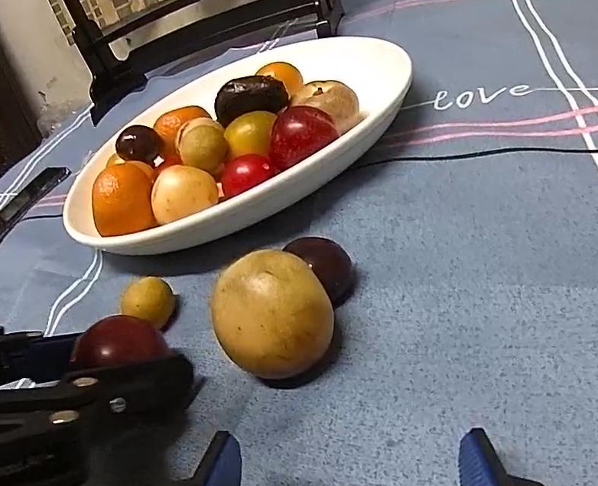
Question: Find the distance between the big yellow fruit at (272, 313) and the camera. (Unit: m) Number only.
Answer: 0.149

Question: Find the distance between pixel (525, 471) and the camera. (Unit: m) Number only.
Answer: 0.107

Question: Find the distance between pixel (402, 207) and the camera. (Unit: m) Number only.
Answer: 0.214

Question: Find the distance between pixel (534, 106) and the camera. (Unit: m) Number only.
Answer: 0.241

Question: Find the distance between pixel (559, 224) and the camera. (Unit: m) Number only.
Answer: 0.173

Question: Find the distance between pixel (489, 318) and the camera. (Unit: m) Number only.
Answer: 0.153

